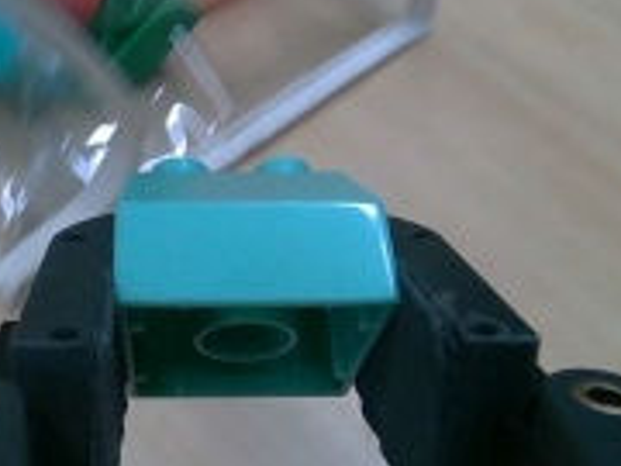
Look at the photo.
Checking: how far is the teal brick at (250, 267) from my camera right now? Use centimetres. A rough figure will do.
8 cm.
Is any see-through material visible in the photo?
Yes, there is clear plastic at the upper left.
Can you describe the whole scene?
A teal toy brick with studs on top and a hollow underside is between two black gripper fingers. Behind it is clear, shiny plastic with blurry green, red and teal pieces showing at the top left. The surface below looks like light-coloured wood.
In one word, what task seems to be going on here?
Grasping
